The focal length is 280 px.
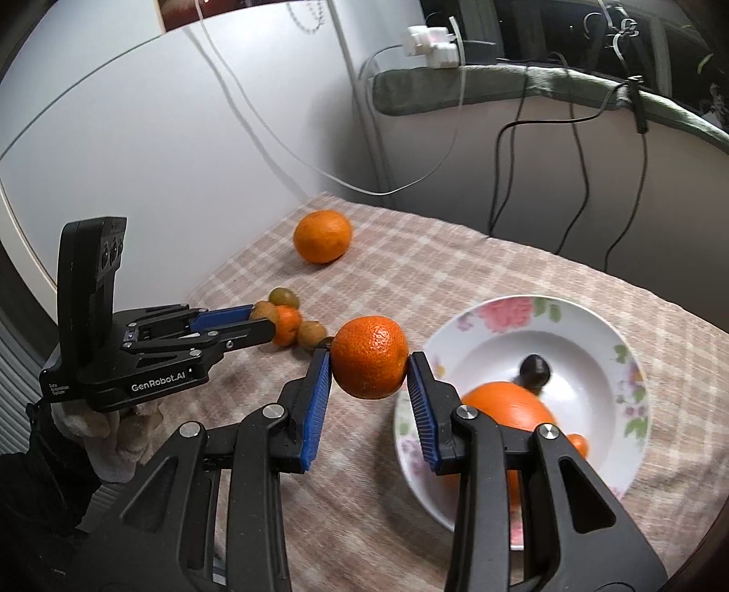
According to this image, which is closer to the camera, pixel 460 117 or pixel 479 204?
pixel 460 117

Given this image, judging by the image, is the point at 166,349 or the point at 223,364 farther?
the point at 223,364

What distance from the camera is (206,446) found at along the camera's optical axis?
62mm

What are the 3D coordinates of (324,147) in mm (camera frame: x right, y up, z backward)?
(-78, 262, -474)

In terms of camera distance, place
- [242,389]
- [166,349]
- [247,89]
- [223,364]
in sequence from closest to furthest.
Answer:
[166,349], [242,389], [223,364], [247,89]

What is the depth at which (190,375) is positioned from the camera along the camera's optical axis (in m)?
0.127

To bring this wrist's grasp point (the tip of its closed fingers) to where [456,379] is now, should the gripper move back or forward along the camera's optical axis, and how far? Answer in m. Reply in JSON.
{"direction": "forward", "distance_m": 0.052}

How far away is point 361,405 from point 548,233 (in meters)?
0.381

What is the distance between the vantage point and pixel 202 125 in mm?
305

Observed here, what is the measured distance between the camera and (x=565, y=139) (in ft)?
0.868

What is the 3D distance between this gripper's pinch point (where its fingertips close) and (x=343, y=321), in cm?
14.2

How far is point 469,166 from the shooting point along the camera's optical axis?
0.406 meters

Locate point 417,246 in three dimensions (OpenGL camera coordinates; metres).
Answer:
(0.059, 0.048, -0.320)

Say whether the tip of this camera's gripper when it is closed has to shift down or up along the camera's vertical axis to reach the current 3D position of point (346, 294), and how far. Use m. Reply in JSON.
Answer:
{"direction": "up", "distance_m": 0.029}

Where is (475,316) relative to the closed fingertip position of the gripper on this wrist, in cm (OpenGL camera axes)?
(8.0, 1.5, -6.8)

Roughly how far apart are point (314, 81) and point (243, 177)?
0.717 ft

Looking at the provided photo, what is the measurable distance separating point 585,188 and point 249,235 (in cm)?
52.5

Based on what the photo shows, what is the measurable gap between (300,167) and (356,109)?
175mm

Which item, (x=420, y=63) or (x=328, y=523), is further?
(x=420, y=63)

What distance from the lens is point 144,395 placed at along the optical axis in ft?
0.348

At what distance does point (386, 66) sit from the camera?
0.459 m

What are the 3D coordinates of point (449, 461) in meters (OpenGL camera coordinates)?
(0.022, -0.046, -0.062)

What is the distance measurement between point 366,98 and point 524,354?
505 mm

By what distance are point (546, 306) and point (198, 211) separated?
0.447m

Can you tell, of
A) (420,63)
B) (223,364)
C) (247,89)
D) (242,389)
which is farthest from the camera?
(420,63)

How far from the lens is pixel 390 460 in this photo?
16.3cm

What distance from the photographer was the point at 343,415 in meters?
0.196
